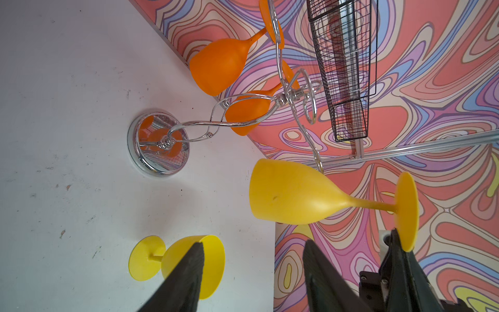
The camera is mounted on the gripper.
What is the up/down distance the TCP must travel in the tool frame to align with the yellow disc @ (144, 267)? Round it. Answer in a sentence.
In the end effector's frame, the yellow disc @ (144, 267)'s up/down displacement from the approach line is 0.26 m down.
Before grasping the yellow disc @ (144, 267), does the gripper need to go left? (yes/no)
Yes
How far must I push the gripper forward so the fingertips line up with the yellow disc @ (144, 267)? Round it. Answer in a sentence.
The forward offset of the yellow disc @ (144, 267) from the gripper's fingertips along the approach axis is 0.16 m.
